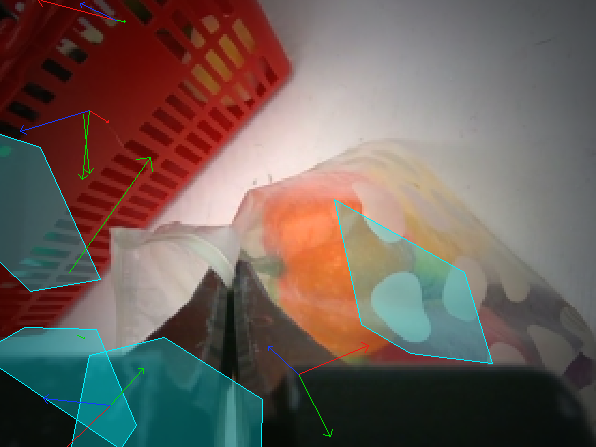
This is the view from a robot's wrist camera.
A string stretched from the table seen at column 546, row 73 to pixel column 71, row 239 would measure 0.39 m.
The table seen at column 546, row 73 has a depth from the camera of 0.37 m.
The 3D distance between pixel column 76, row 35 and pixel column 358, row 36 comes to 0.26 m.
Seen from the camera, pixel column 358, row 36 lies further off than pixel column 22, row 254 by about 0.07 m.
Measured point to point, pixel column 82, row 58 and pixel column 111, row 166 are 0.10 m apart.
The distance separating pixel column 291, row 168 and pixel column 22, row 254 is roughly 0.24 m.
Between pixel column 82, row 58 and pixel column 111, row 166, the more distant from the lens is pixel column 111, row 166.
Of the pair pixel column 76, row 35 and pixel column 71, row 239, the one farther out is pixel column 71, row 239.
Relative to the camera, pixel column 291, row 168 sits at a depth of 0.43 m.
